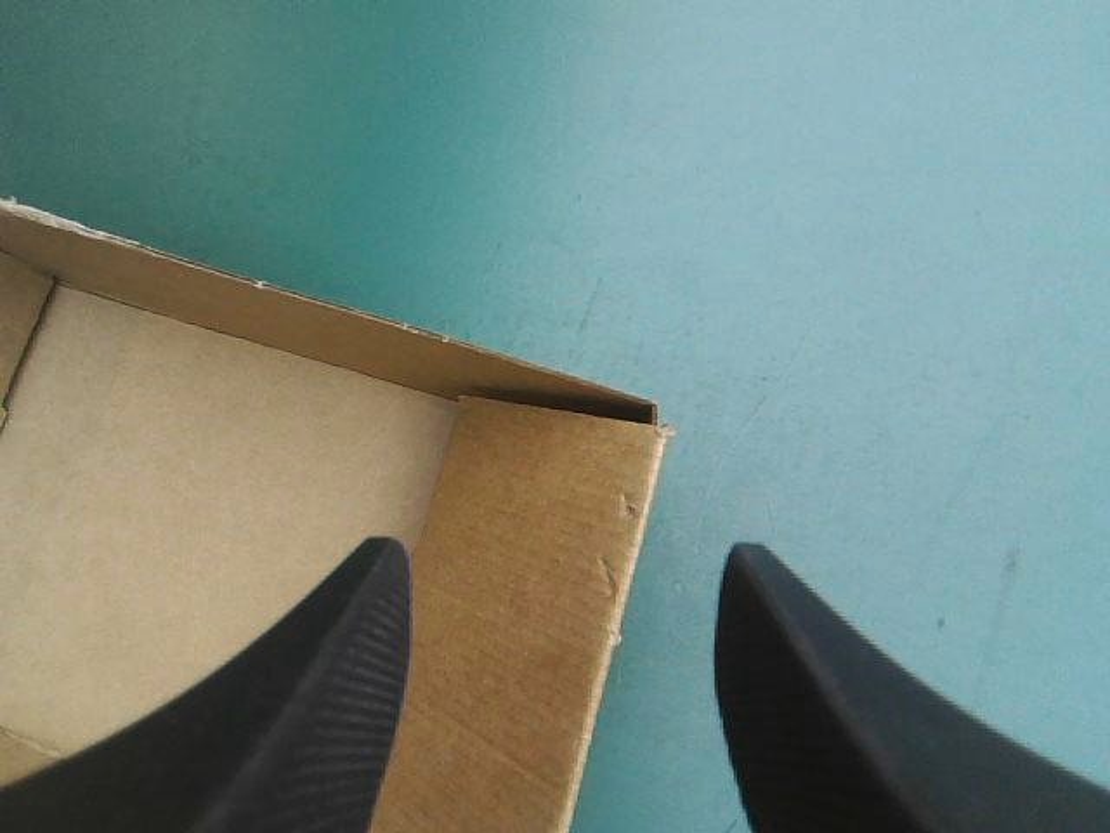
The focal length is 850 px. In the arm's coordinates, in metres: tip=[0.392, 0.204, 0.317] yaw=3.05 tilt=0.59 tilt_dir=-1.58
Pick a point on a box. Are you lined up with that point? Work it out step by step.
Box: pixel (214, 429)
Spot straight below the gripper: (577, 586)
Offset right in the image ~ -0.153 m
Offset up in the image ~ 0.059 m
Image right, in the arm's axes = (cos(yaw), sin(yaw)) = (cos(3.05), sin(3.05)) = (-0.996, 0.091)
Image up, in the arm's axes = (-sin(yaw), cos(yaw)) = (-0.091, -0.996)
Move = offset right * image right + offset up * image up = -0.153 * (-0.996, 0.091) + 0.059 * (-0.091, -0.996) = (0.147, -0.073) m
New position = tip + move = (0.392, 0.204) + (0.147, -0.073) = (0.539, 0.131) m
Length of the move = sqrt(0.147**2 + (-0.073)**2) = 0.164 m
Lined up (within 0.02 m)? 0.164 >= 0.02, so no
